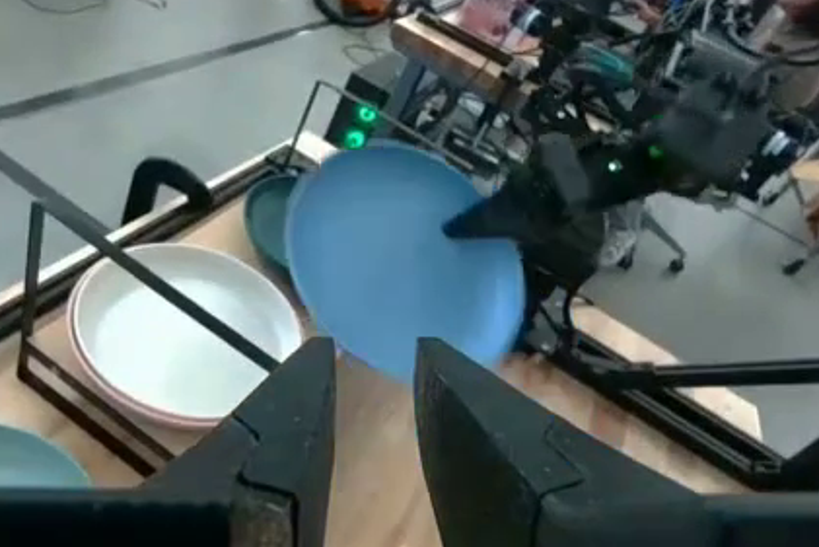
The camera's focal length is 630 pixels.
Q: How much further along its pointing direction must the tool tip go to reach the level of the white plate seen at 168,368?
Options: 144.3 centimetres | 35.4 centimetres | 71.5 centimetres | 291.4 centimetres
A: 35.4 centimetres
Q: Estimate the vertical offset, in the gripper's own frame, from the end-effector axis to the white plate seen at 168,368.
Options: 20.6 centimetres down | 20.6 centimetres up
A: 20.6 centimetres down
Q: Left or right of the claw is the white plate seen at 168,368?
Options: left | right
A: left
